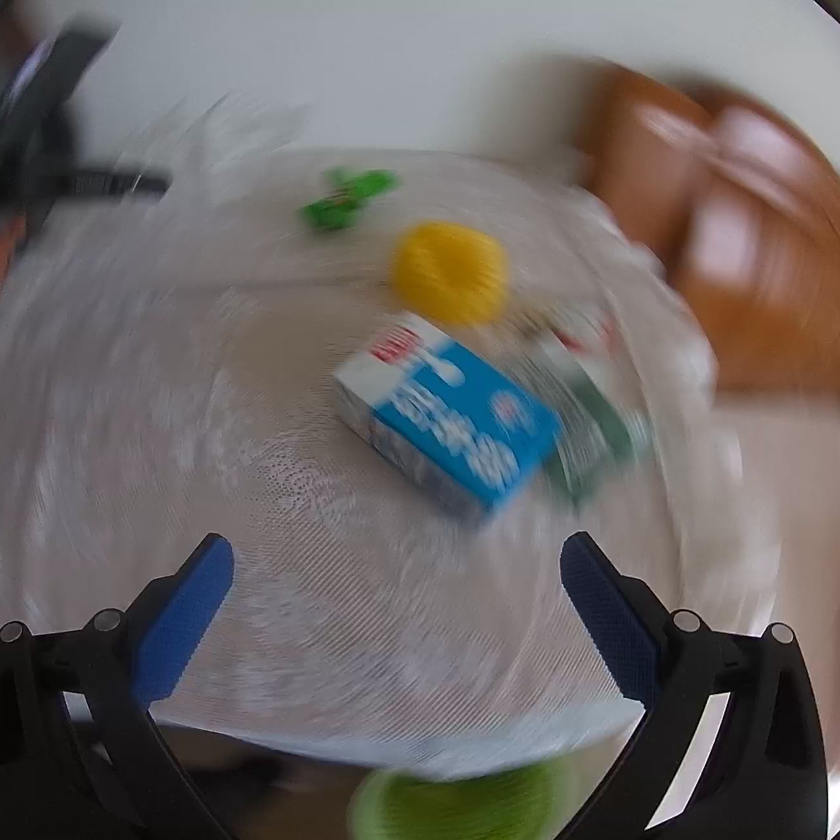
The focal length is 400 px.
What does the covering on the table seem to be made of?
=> Thin, lacy fabric
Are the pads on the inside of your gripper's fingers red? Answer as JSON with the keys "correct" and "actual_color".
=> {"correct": false, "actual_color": "blue"}
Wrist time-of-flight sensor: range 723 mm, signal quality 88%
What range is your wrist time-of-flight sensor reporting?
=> The wrist time-of-flight sensor is reporting a range of 723 mm.
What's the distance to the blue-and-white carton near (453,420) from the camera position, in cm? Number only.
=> 18.8
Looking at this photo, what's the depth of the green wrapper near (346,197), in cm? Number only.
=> 28.5
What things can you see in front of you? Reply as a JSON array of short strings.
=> ["blue-and-white carton", "round yellow object", "small bright green item", "green-and-white packet", "table with a pale lacy cloth", "brown glossy furniture", "light green round container", "black gripper fingers with blue pads", "dark device at the left edge"]
